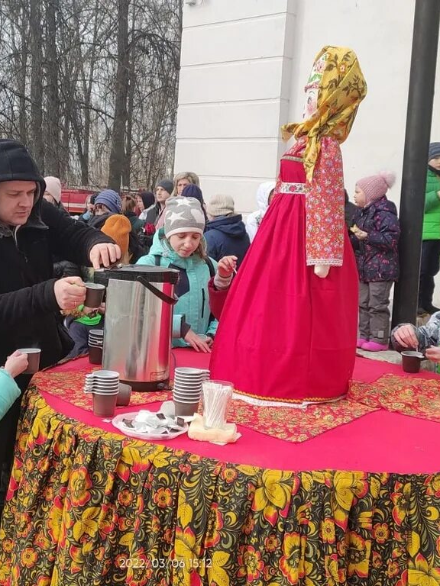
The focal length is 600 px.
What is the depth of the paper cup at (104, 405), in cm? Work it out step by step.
Endpoints: (104, 394), (104, 418)
True span ≈ 7.2 cm
Apparent span = 418 − 394 = 24 px
Distance from the camera = focal length × true span ÷ apparent span = 600 × 7.2 ÷ 24 = 180.0 cm
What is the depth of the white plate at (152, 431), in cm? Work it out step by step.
Endpoints: (111, 419), (186, 432)
True span ≈ 20.7 cm
Apparent span = √((186 − 111)² + (432 − 419)²) = 76 px
Distance from the camera = focal length × true span ÷ apparent span = 600 × 20.7 ÷ 76 = 163.4 cm
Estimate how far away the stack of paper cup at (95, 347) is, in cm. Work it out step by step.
Endpoints: (96, 329), (94, 364)
True span ≈ 14.7 cm
Apparent span = √((96 − 94)² + (364 − 329)²) = 35 px
Distance from the camera = focal length × true span ÷ apparent span = 600 × 14.7 ÷ 35 = 252.0 cm
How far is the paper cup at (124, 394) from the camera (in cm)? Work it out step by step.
Endpoints: (126, 384), (122, 406)
True span ≈ 7.3 cm
Apparent span = √((126 − 122)² + (406 − 384)²) = 22 px
Distance from the camera = focal length × true span ÷ apparent span = 600 × 7.3 ÷ 22 = 199.1 cm
